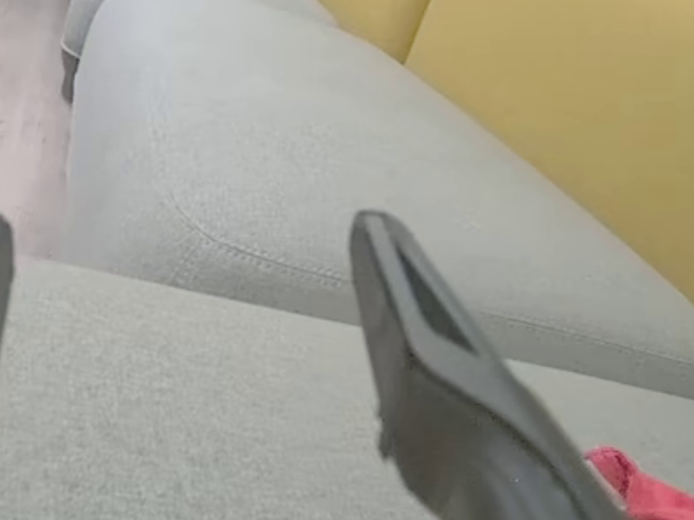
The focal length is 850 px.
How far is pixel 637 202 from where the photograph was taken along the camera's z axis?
1066 mm

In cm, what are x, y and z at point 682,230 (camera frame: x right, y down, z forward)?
(35.3, -3.5, 99.5)

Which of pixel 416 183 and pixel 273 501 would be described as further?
pixel 416 183

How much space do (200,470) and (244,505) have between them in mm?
20

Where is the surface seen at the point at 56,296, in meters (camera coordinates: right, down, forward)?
(-0.134, 0.018, 0.382)

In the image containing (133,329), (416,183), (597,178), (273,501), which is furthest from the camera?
(597,178)

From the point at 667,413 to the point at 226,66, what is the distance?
0.612 m

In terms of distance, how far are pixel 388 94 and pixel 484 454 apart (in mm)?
1101

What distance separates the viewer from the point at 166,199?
66.6 centimetres

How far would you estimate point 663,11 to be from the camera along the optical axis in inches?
44.15

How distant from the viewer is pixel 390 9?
1.801 metres

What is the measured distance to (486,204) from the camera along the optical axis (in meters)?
0.835

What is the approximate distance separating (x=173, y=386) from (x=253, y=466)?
51 mm

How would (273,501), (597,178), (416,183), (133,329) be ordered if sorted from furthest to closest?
(597,178) > (416,183) > (133,329) > (273,501)

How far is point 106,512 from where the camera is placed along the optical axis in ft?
0.889

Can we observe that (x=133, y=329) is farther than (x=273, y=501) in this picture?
Yes

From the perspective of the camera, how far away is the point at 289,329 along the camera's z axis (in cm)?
44.7

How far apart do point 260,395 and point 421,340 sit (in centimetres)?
28.4

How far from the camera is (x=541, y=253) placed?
795 millimetres

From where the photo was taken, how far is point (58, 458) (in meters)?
0.282

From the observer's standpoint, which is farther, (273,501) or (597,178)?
(597,178)

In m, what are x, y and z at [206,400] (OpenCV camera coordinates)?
(-0.058, 0.058, 0.351)

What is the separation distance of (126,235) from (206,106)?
0.673 feet
